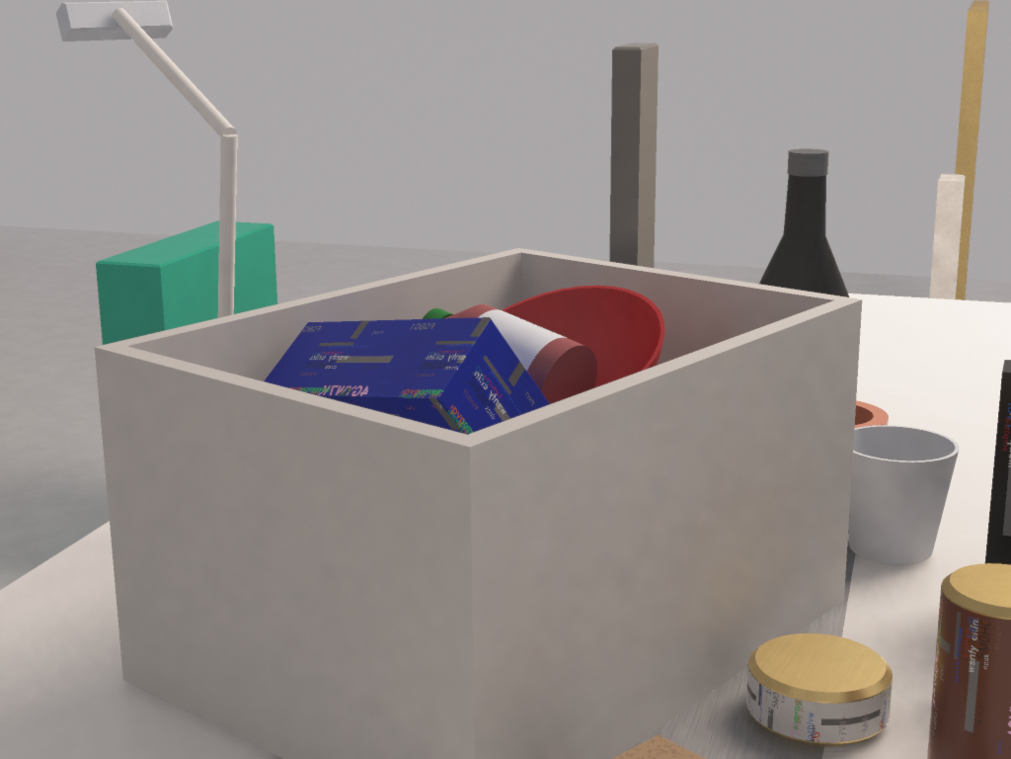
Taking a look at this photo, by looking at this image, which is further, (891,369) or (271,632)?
(891,369)

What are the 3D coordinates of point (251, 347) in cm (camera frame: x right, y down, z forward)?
(-16.6, -2.1, 95.6)

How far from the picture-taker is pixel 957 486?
4.183ft

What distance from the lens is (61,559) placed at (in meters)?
1.132

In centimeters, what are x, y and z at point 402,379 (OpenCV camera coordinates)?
(-6.0, 0.0, 85.5)

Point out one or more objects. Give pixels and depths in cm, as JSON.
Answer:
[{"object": "cup", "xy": [898, 491], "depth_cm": 108.3}]

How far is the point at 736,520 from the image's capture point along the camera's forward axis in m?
0.904

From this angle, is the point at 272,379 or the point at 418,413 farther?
the point at 272,379

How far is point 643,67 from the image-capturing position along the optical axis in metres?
2.198

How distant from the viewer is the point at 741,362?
0.876 meters

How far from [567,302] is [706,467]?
0.740 ft

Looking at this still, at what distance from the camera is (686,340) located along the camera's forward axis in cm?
107.0

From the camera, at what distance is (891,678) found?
866 millimetres

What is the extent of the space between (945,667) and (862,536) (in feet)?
1.108

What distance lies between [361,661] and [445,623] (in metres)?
0.074

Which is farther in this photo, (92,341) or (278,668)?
(92,341)

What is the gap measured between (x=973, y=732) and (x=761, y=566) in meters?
0.199

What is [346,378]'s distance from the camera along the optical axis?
2.915 feet
